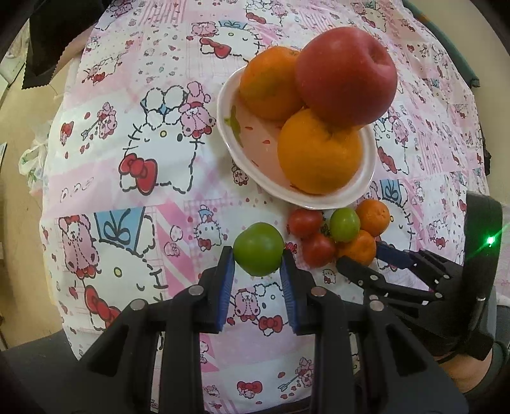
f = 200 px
Putting the green fruit @ 259,248 and the red apple in a lunchbox without changing their sideways order in the image, on which side does the green fruit @ 259,248 end up: left or right?
Answer: left
Pick the item nearer the photo's left edge: the green fruit @ 259,248 or the red apple?
Answer: the green fruit
Looking from the bottom of the picture upward, is the green fruit @ 259,248 seen earlier than the red apple?
Answer: yes
